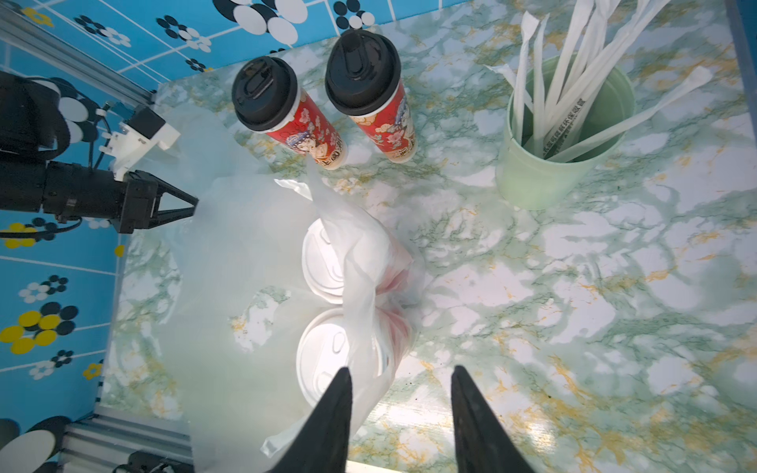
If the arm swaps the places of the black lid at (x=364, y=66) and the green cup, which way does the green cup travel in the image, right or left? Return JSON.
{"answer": "left"}
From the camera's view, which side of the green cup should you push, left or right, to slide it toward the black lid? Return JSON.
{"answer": "right"}
